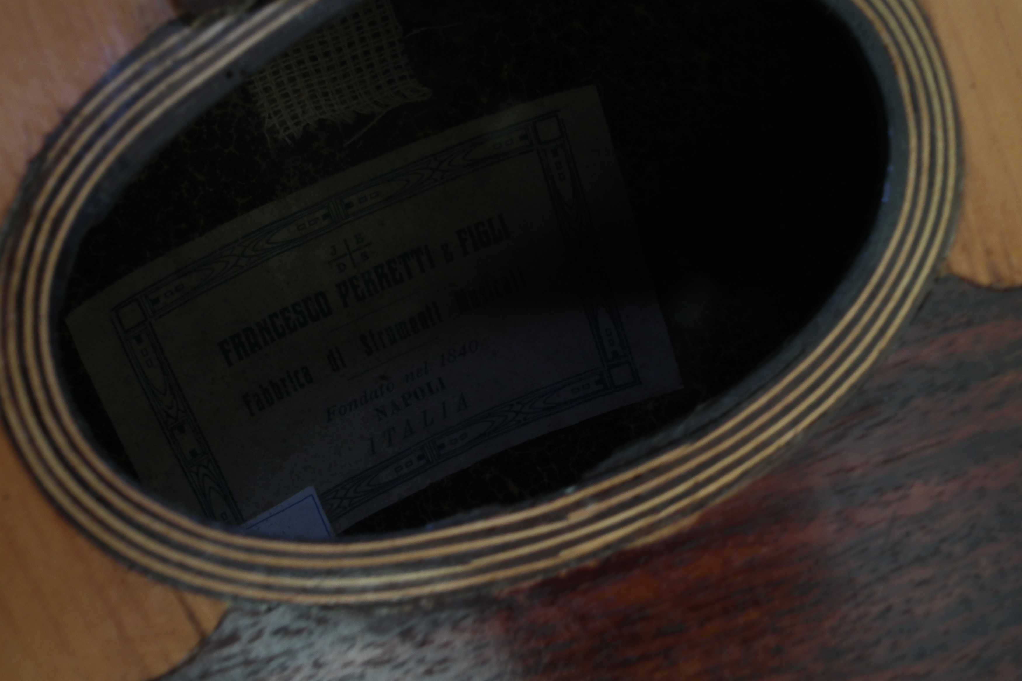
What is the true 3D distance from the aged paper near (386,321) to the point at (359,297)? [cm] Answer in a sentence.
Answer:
That's roughly 0.4 cm.
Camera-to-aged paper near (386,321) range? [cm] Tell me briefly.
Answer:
Roughly 15.8 cm.
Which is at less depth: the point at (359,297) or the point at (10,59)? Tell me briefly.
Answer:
Going with the point at (10,59).
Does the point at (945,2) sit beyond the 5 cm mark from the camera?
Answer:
yes
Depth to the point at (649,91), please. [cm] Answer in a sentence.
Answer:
It's roughly 16.0 cm from the lens.
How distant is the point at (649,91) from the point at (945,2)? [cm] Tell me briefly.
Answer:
Best guess: 5.4 cm.
